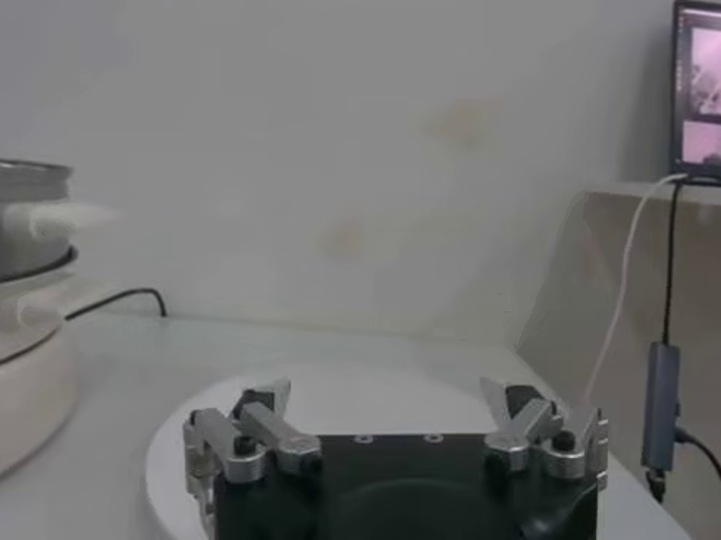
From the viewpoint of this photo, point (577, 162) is 693 millimetres away.
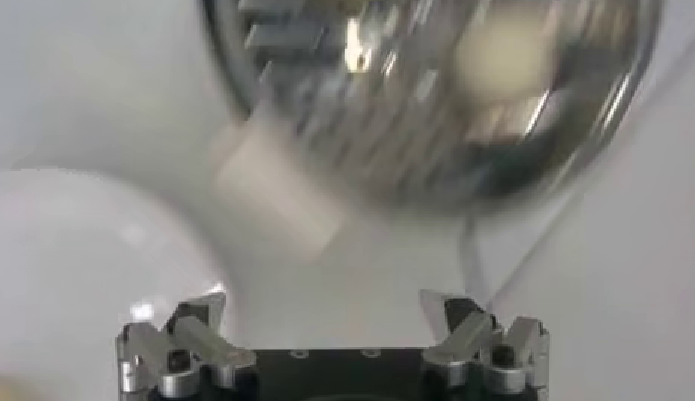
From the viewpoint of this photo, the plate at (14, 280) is 397 millimetres away.
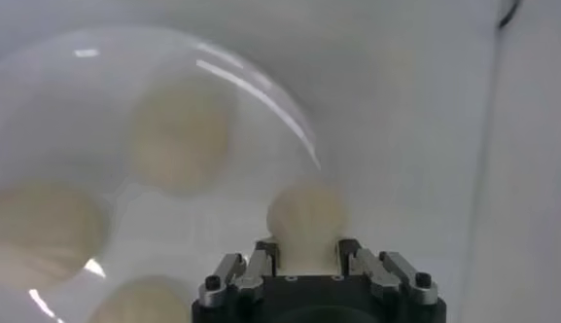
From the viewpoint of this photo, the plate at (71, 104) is 259 millimetres away.
